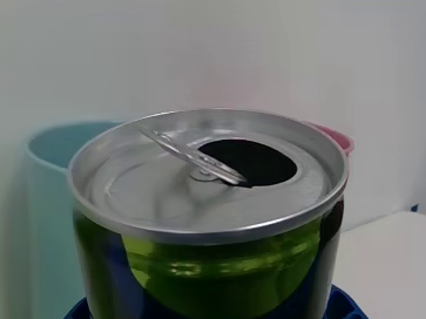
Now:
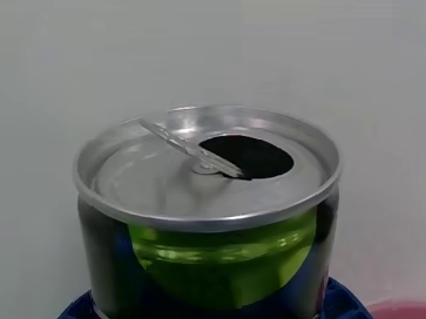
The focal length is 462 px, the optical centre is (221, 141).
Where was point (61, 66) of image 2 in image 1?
out of view
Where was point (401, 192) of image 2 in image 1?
[234, 37]
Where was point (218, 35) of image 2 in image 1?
out of view
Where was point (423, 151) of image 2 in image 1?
[242, 14]
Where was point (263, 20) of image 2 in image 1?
out of view
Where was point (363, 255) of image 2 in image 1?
[218, 72]
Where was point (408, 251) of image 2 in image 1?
[242, 78]
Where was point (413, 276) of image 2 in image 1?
[247, 96]
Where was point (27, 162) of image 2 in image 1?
out of view
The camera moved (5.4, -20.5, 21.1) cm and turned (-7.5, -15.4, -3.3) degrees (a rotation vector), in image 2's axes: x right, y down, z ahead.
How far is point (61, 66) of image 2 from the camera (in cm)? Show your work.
Match in image 1: out of view, so can't triangulate
Depth: about 15.6 cm
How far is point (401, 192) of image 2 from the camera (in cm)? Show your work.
Match in image 1: (234, 37)
Lens distortion: small
Corrected for the turn = (234, 37) rotated by (7.5, 15.4, 3.3) degrees = (374, -31)
Shift in y = -31 - 192 = -223 px
Pixels from centre = -31 - 141 = -172 px
Depth = (focal length * move down - pixels from centre * move ahead) / shift = (462 * (-20.5) - (-172) * 21.1) / (-223) = (-9471 - (-3629.2)) / (-223) = -5841.8 / (-223) = 26.2 cm
